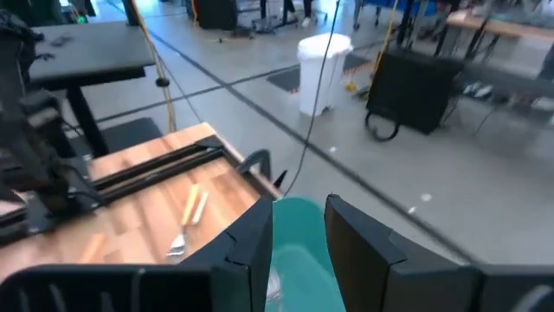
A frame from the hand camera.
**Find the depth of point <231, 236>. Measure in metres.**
approximately 0.071 m

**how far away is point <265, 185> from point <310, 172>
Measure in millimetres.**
approximately 1357 mm

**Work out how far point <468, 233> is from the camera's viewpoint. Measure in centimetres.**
approximately 158.7 cm

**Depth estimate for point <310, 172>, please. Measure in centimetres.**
approximately 198.2 cm

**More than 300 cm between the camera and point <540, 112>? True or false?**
false

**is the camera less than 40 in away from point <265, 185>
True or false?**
true

